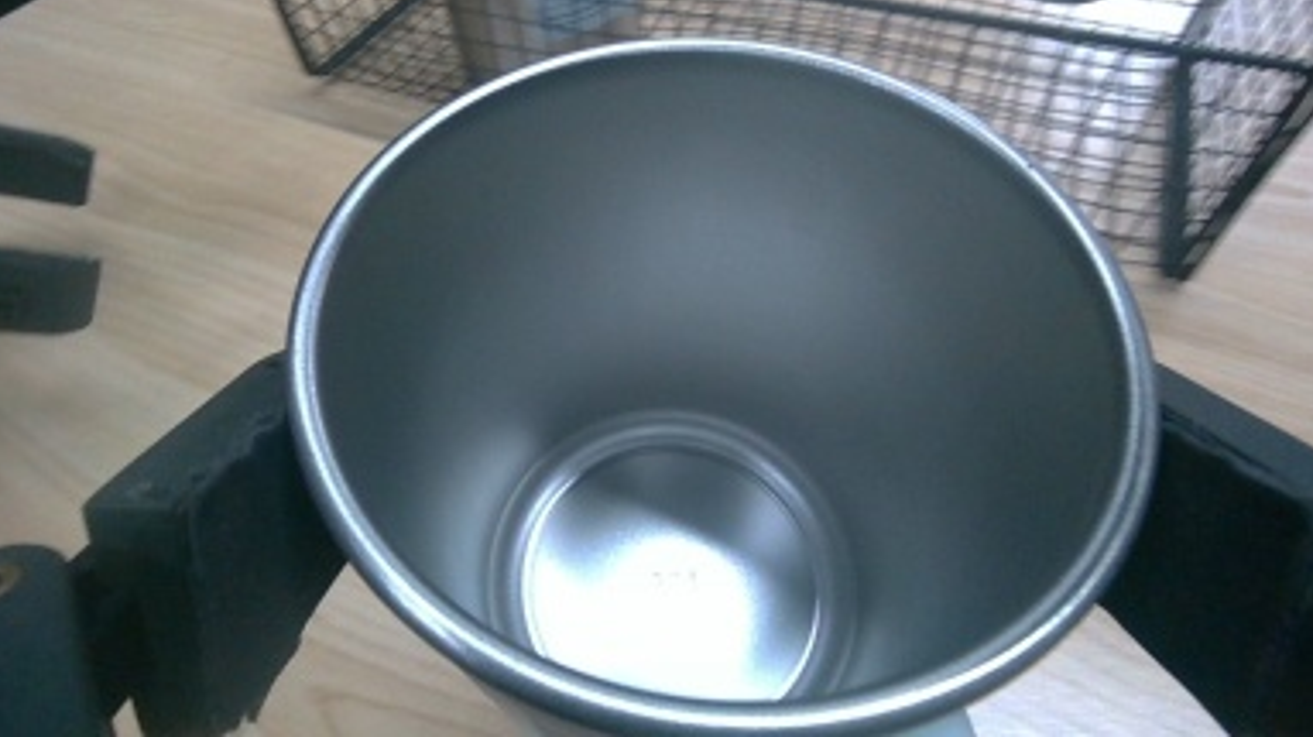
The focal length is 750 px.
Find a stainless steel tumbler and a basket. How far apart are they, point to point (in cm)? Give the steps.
Stainless steel tumbler: at (725, 402), depth ≈ 12.4 cm
Basket: at (1047, 25), depth ≈ 20.3 cm
Difference across the image ≈ 13.7 cm
Depth difference = 20.3 - 12.4 = 7.9 cm
Total distance = √(difference across the image² + depth difference²) = √(13.7² + 7.9²) = 15.8 cm
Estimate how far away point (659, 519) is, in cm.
11.9
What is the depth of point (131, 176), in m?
0.332
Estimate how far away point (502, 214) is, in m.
0.095
